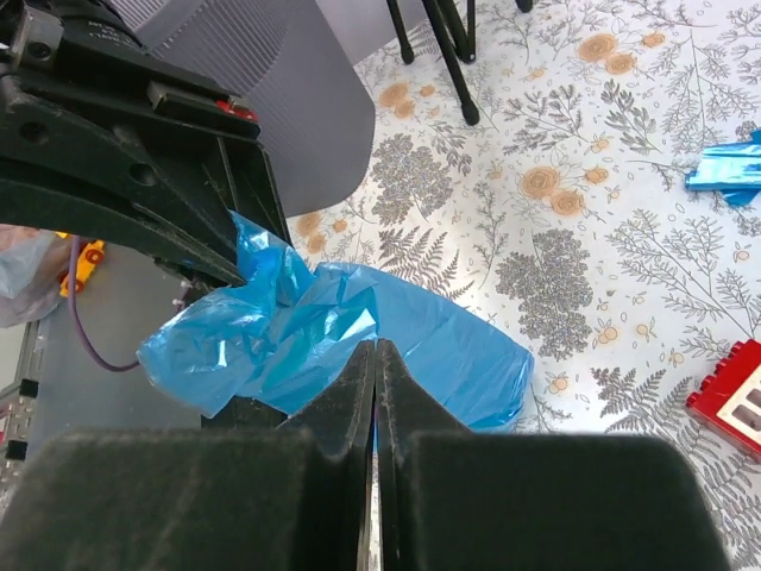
To push the red toy block at column 725, row 403 off the farther of the photo's left and right edges, which side of it do I poke, left or right?
Answer: right
A person facing the same way as the camera: which side of the red toy block at column 725, row 403 is the small blue scrap at column 270, row 339 on for them, right or left?
Answer: left
Does the red toy block at column 725, row 403 fail to be nearer the camera than the small blue scrap at column 270, row 339?
Answer: yes
